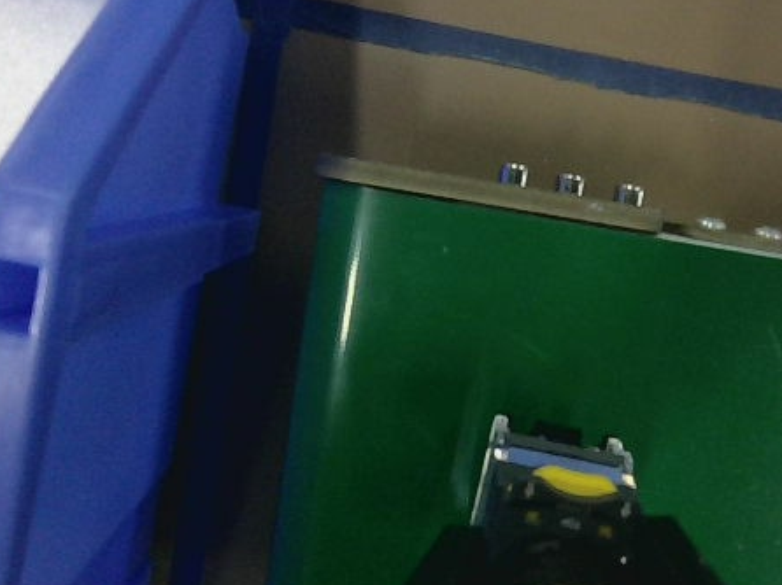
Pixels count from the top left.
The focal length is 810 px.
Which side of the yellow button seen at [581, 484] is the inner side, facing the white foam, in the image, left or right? left
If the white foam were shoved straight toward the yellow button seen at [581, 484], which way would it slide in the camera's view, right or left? right
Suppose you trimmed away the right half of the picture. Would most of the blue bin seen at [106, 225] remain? yes
